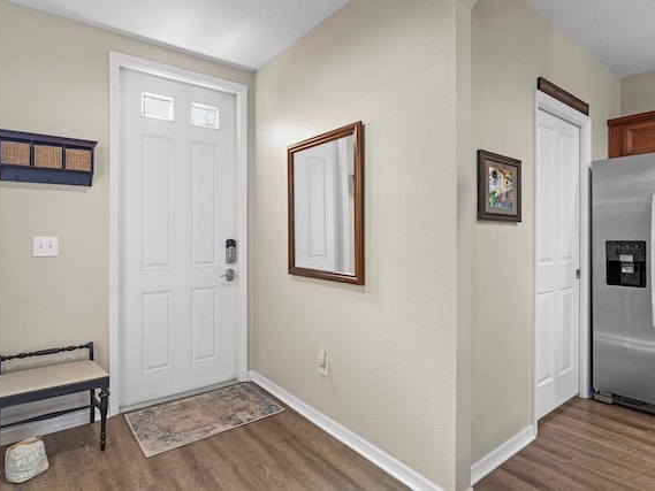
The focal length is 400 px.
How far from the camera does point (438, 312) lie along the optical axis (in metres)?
1.87

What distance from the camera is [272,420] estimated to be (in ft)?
8.81

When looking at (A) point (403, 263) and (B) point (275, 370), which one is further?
(B) point (275, 370)

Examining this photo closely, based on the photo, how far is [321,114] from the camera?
8.50 feet

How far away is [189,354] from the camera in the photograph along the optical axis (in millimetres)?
3108

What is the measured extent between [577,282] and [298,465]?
2420mm

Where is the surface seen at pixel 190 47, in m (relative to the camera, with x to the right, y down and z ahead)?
(-1.01, -1.46, 2.90)

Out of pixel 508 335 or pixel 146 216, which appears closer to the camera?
pixel 508 335

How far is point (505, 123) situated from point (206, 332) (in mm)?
2603

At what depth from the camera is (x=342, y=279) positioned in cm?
240

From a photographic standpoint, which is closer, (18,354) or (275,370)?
(18,354)

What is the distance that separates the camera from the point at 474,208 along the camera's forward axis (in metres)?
2.01

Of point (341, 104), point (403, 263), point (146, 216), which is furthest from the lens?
point (146, 216)

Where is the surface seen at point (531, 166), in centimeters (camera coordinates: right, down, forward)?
(124, -48, 242)

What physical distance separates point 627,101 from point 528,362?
271cm

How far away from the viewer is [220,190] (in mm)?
3226

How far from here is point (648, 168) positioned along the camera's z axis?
2779mm

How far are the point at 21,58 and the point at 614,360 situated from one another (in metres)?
4.50

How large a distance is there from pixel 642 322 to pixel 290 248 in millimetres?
2559

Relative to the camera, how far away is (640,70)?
11.1 feet

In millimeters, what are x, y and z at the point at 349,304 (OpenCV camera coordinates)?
(132, 354, 2394)

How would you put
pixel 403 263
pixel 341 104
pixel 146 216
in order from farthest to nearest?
pixel 146 216, pixel 341 104, pixel 403 263

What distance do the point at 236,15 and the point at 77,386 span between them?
7.86ft
